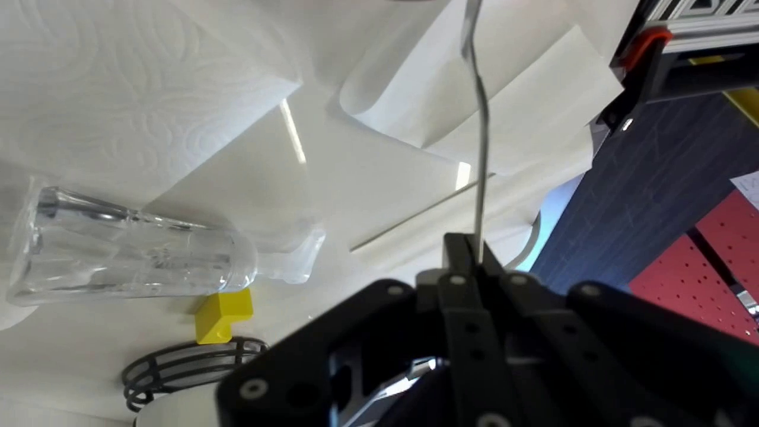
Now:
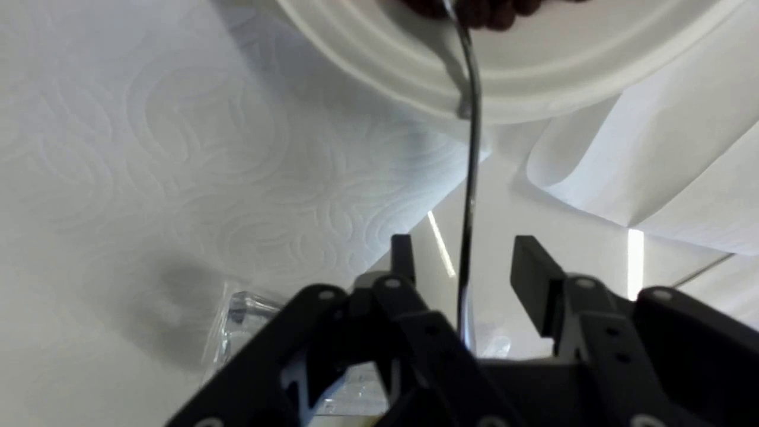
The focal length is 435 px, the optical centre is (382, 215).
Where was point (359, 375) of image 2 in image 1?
[184, 263]
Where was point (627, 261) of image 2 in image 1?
[420, 174]
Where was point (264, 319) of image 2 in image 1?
[83, 215]
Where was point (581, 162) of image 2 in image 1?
[383, 97]
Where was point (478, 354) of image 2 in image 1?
[298, 243]
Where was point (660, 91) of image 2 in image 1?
[448, 46]
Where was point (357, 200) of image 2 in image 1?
[175, 113]
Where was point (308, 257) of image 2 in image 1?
[127, 158]
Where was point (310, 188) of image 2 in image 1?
[124, 97]
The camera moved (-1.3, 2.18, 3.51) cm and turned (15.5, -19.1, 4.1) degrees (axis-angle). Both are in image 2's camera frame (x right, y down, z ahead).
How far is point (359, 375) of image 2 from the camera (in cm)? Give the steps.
Same point in image 1: (184, 263)
Lens distortion: small
Without the rotation = (184, 263) rotated by (-15.5, 19.1, -4.1) degrees = (342, 389)
Parallax in x = 342 - 359 = -17 px
Pixels from centre = 342 - 382 = -40 px
Depth = (focal length · move right - pixels from centre · move ahead) / parallax = (435 · (-1.3) - (-40) · 3.51) / (-17) = (-565.5 - (-140.4)) / (-17) = -425.1 / (-17) = 25.0 cm
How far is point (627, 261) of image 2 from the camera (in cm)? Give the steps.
Same point in image 1: (420, 174)
Lens distortion: small
Without the rotation = (420, 174) rotated by (-15.5, 19.1, -4.1) degrees = (580, 287)
Parallax in x = 580 - 627 = -47 px
Pixels from centre = 580 - 382 = 198 px
Depth = (focal length · move right - pixels from centre · move ahead) / parallax = (435 · (-1.3) - 198 · 3.51) / (-47) = (-565.5 - 694.98) / (-47) = -1260.48 / (-47) = 26.8 cm
